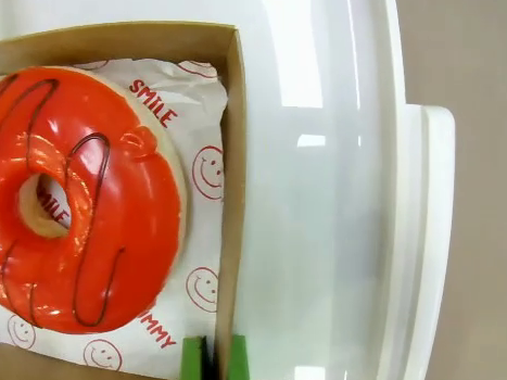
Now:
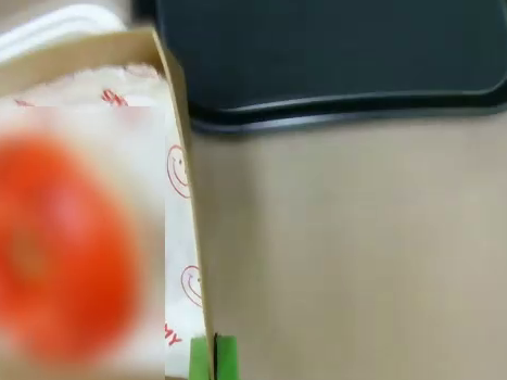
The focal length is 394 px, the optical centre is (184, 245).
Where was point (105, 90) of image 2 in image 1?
moved
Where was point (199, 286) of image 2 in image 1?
moved
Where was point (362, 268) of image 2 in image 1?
out of view
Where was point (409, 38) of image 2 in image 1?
out of view
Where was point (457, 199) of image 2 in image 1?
out of view
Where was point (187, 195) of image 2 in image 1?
moved
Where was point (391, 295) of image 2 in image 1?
out of view
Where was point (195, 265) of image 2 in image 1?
moved
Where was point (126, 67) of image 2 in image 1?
moved
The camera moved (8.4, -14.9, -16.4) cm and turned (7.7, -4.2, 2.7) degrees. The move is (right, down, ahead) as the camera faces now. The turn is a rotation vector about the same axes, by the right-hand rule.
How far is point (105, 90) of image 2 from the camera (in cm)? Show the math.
Match in image 1: it moved, so can't triangulate
Depth by eye ~ 13.6 cm
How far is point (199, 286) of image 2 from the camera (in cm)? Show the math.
Match in image 1: it moved, so can't triangulate
Depth by eye ~ 14.3 cm
